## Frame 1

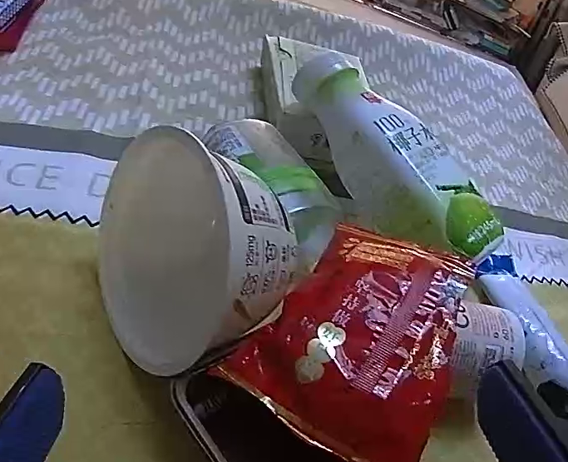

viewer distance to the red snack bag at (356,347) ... 180 mm
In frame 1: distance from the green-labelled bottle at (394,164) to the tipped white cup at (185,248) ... 132 mm
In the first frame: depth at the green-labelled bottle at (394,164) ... 260 mm
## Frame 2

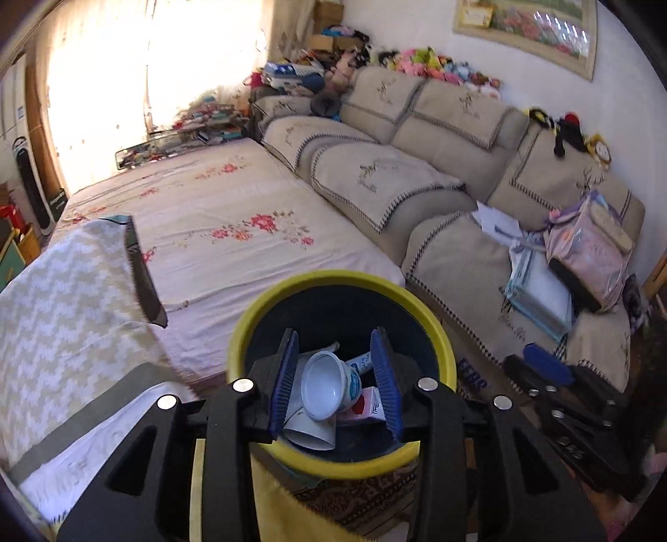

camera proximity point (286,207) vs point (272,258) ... point (272,258)
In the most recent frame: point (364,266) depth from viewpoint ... 1015 mm
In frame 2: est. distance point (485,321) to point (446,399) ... 761 mm
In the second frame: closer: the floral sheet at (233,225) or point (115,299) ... point (115,299)
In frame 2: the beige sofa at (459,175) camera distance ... 1143 mm
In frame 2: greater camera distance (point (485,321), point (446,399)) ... point (485,321)
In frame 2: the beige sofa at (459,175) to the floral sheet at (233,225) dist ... 1147 mm
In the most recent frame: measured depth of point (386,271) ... 1009 mm
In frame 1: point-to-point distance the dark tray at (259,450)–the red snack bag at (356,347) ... 51 mm
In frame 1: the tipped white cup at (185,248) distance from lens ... 173 mm
